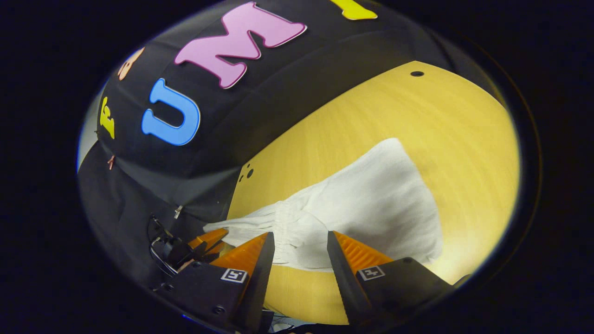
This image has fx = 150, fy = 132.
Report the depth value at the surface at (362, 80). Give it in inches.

Approx. 18in

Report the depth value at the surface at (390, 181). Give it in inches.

Approx. 8in

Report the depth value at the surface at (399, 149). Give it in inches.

Approx. 9in

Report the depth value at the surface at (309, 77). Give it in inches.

Approx. 17in

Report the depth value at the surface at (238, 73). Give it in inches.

Approx. 14in

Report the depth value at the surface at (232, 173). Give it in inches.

Approx. 33in

